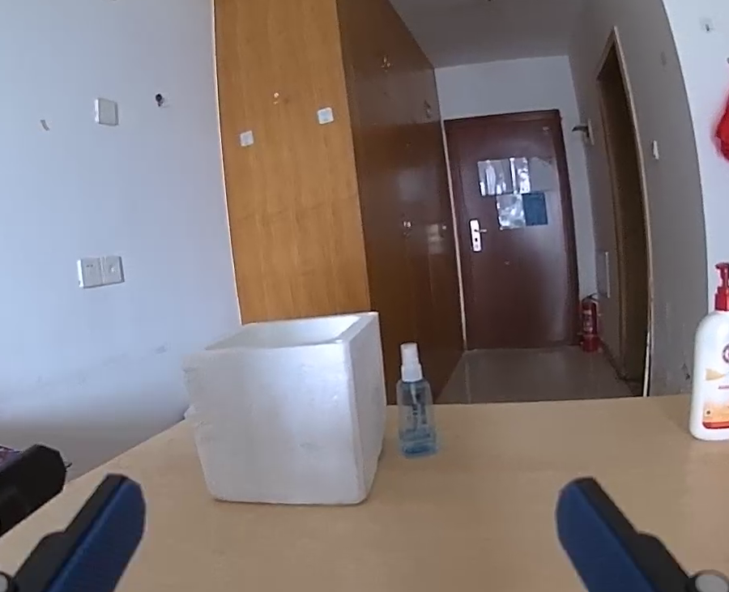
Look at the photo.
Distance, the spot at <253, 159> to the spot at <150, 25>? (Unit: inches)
28.7 in
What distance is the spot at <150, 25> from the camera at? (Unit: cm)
158.0 cm
